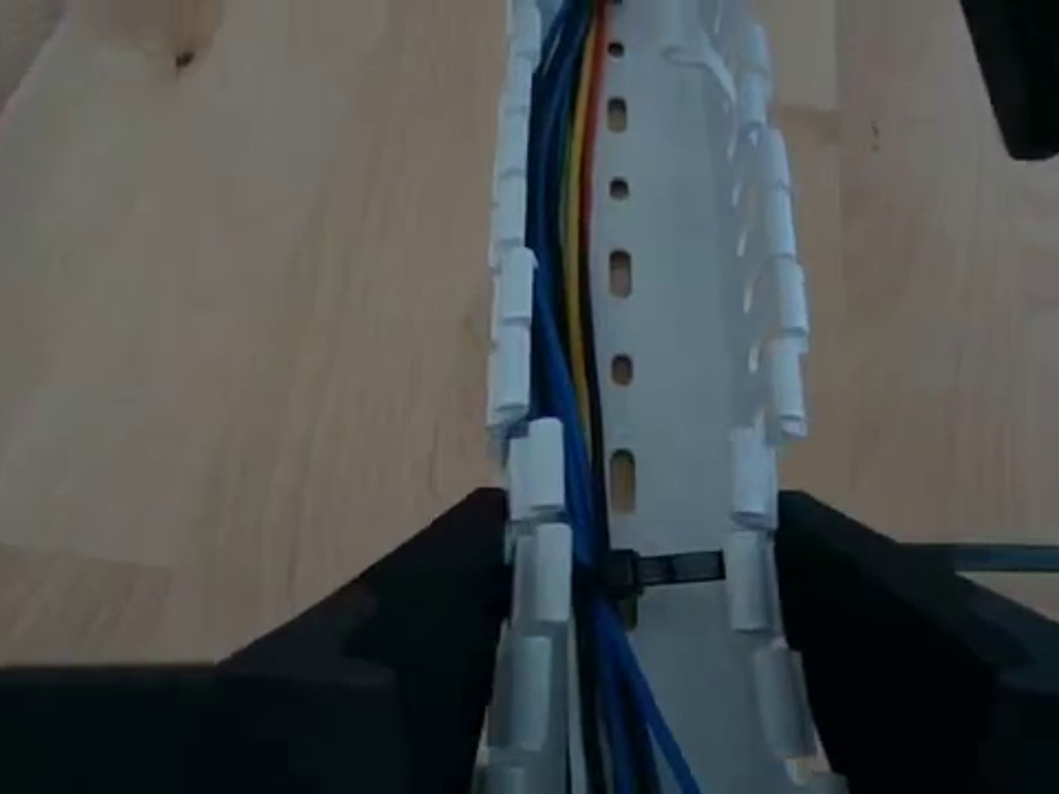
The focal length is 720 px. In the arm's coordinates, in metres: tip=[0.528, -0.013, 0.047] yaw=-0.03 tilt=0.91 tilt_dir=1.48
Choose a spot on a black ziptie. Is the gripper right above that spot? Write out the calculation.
Black ziptie: at (667, 572)
Spot straight below the gripper: (632, 546)
Gap right in the picture ≈ 0.005 m
Gap up in the picture ≈ -0.004 m
Picture right, in the arm's axes = (cos(yaw), sin(yaw)) = (cos(-0.03), sin(-0.03)) = (1.000, -0.030)
Picture up, in the arm's axes = (-sin(yaw), cos(yaw)) = (0.030, 1.000)
Move = gap right × picture right + gap up × picture up = 0.005 × (1.000, -0.030) + (-0.004) × (0.030, 1.000) = (0.005, -0.004) m
New position = tip + move = (0.528, -0.013) + (0.005, -0.004) = (0.533, -0.017) m
Length of the move = √(0.005² + (-0.004)²) = 0.006 m
Lined up (within 0.02 m)? 0.006 < 0.02, so yes
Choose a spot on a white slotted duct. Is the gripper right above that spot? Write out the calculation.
White slotted duct: at (682, 287)
Spot straight below the gripper: (632, 546)
Gap right in the picture ≈ 0.010 m
Gap up in the picture ≈ 0.050 m
Picture right, in the arm's axes = (cos(yaw), sin(yaw)) = (cos(-0.03), sin(-0.03)) = (1.000, -0.030)
Picture up, in the arm's axes = (-sin(yaw), cos(yaw)) = (0.030, 1.000)
Move = gap right × picture right + gap up × picture up = 0.010 × (1.000, -0.030) + 0.050 × (0.030, 1.000) = (0.011, 0.050) m
New position = tip + move = (0.528, -0.013) + (0.011, 0.050) = (0.539, 0.037) m
Length of the move = √(0.011² + 0.050²) = 0.051 m
Lined up (within 0.02 m)? 0.051 ≥ 0.02, so no
